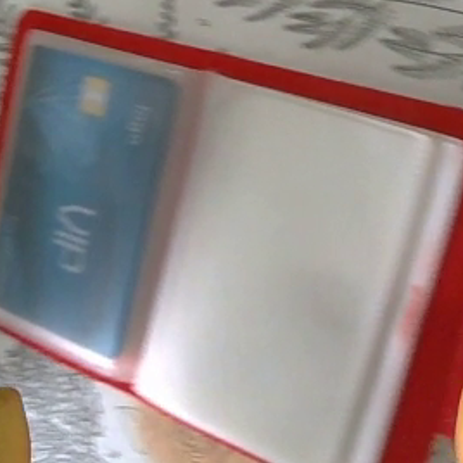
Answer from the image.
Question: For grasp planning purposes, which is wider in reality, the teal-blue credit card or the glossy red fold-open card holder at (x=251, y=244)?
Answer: glossy red fold-open card holder

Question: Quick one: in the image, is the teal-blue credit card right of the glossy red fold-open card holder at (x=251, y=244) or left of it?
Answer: left

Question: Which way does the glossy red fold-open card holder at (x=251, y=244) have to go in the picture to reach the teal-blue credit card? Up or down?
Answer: up

